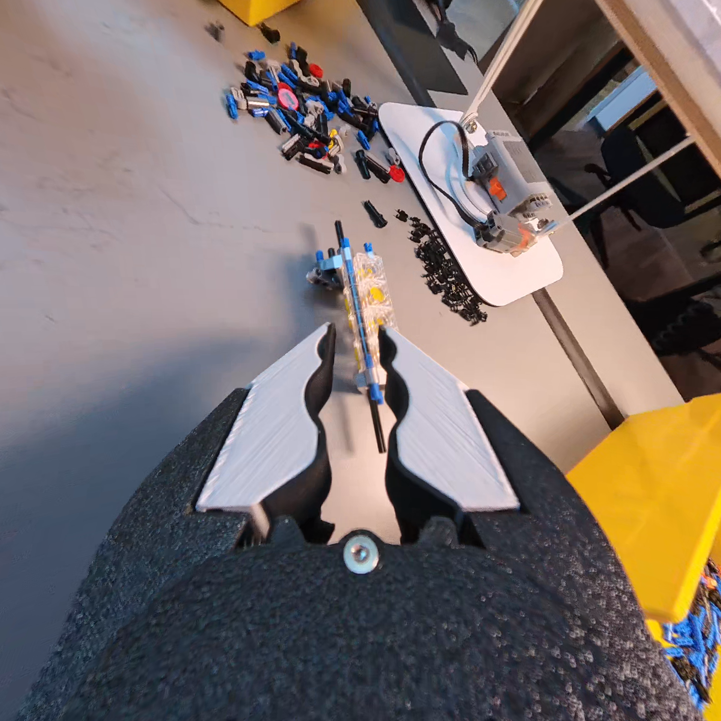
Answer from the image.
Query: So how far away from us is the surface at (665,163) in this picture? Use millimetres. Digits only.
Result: 1521
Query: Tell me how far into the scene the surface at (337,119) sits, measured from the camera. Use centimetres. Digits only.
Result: 26.0
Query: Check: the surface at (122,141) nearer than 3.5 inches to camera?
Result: No.
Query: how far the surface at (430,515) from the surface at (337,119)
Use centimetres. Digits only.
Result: 31.1
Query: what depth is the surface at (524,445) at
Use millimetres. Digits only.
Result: 77
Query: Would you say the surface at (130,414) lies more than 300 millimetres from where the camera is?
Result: No.
